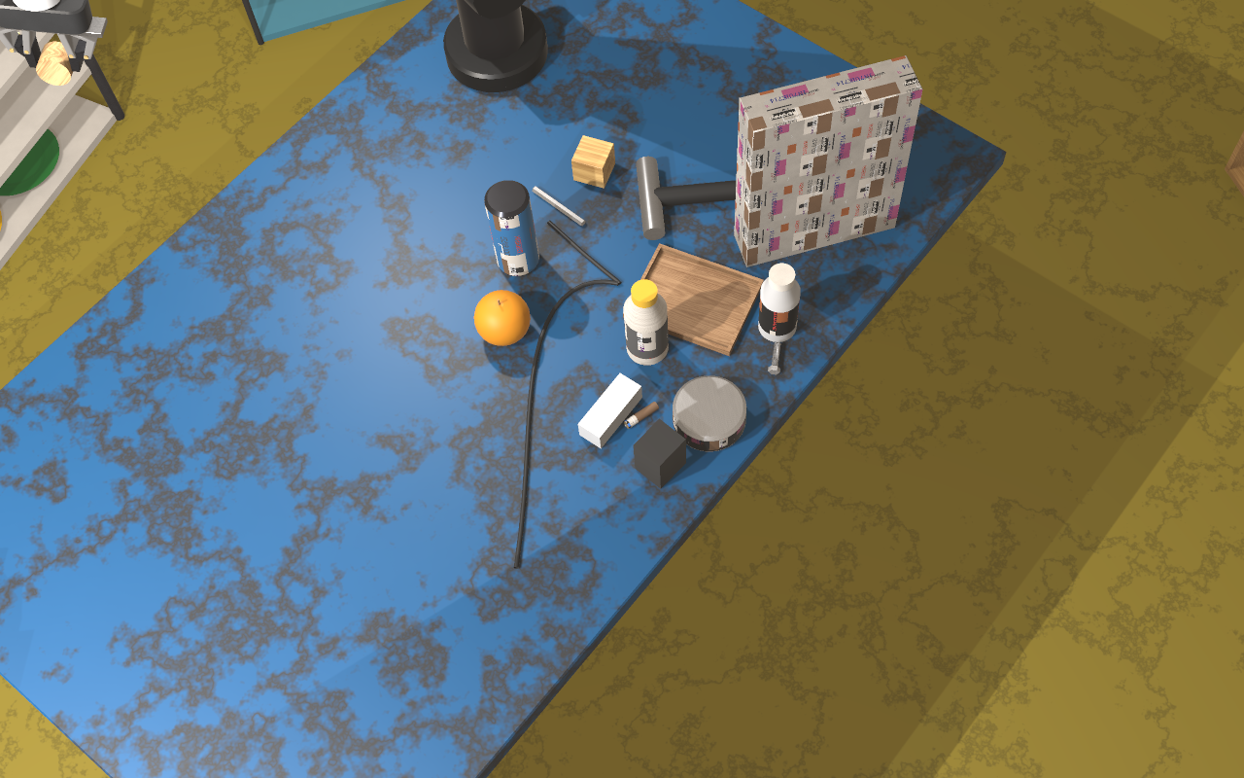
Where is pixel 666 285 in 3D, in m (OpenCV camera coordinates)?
(0.054, -0.127, 1.851)

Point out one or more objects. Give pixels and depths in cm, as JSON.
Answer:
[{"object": "cube", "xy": [593, 161], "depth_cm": 189.7}, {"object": "cylinder", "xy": [54, 64], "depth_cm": 155.2}]

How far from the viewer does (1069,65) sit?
118.74 inches

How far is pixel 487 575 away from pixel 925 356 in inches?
50.06

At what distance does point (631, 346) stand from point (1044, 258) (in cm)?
129.6

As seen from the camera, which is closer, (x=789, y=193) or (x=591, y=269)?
(x=789, y=193)

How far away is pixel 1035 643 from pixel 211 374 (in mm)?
1392

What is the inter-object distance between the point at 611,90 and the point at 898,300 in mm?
958

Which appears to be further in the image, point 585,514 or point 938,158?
point 938,158

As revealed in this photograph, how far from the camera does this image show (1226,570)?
249.9 centimetres

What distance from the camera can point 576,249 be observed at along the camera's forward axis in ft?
6.17

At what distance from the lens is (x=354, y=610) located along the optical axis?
167.1 cm

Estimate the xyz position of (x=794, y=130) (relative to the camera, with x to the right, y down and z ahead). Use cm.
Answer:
(18.8, -28.1, 164.7)

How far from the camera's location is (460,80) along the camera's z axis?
201.2cm

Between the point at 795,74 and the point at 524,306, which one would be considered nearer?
the point at 524,306

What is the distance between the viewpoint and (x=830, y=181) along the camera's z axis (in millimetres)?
1751

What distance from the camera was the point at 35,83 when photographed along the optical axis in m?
2.90

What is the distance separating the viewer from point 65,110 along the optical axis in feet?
10.01
